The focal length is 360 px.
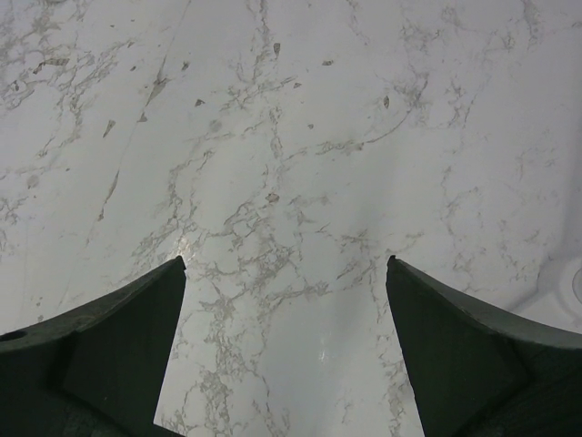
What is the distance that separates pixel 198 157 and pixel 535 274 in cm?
33.8

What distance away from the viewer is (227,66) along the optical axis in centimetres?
37.4

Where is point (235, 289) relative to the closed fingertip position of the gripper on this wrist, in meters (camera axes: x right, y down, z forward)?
(-0.049, 0.045, 0.183)

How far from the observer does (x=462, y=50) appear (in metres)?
0.367

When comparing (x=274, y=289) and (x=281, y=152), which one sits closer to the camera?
(x=274, y=289)

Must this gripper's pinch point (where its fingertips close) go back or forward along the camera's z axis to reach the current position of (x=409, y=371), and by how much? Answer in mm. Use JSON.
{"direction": "back", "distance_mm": 25}

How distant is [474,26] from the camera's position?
371 millimetres

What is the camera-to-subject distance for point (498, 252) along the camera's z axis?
0.328 metres

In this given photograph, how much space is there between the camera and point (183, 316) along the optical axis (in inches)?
12.97

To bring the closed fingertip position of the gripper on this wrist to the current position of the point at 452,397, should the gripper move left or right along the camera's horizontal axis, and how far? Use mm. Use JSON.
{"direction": "right", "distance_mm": 44}

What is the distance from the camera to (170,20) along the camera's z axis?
387 millimetres

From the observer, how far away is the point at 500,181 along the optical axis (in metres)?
0.340

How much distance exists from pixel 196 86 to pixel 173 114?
39 millimetres

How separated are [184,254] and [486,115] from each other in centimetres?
32.8

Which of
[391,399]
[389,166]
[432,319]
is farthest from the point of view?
[389,166]

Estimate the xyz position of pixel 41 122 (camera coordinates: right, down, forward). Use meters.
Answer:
(-0.262, -0.102, 0.371)

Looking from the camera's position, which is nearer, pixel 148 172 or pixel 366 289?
pixel 366 289

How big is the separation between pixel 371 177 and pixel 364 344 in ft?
0.513

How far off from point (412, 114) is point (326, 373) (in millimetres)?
262

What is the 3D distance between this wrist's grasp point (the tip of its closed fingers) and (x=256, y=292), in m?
0.190

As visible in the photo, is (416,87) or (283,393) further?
(416,87)

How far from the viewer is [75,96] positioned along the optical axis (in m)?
0.375

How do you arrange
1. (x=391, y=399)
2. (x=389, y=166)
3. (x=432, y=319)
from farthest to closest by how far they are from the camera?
(x=389, y=166) > (x=391, y=399) > (x=432, y=319)

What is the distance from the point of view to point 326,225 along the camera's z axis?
1.113 feet

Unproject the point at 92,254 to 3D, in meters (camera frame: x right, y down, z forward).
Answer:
(-0.192, 0.034, 0.343)

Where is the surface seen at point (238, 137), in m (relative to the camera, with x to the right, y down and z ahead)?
(-0.051, -0.083, 0.359)

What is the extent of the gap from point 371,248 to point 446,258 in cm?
6.9
